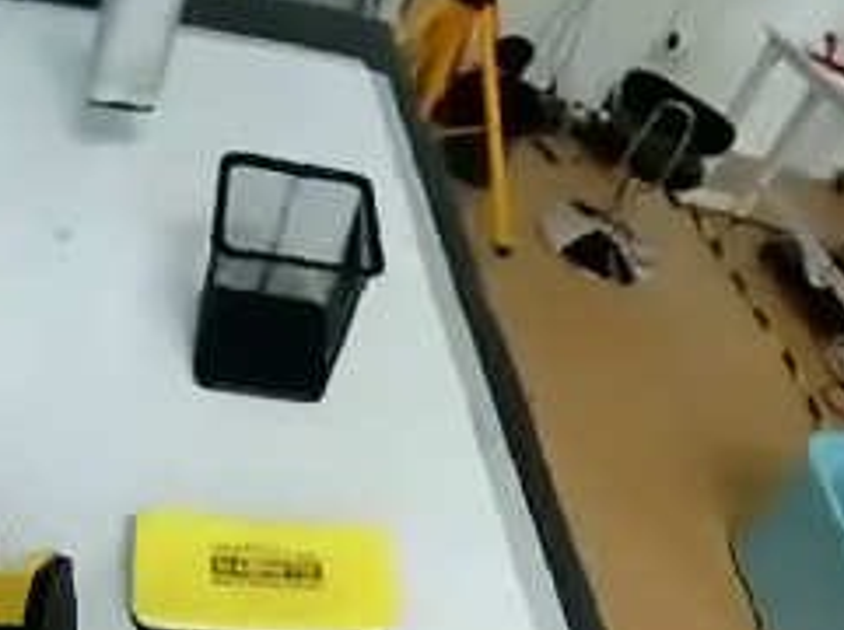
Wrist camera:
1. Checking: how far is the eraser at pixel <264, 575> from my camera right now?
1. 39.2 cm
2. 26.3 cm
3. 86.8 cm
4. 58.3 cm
2
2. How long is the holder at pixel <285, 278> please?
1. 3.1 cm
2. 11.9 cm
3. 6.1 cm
2
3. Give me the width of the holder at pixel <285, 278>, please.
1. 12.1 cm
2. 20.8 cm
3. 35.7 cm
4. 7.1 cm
4
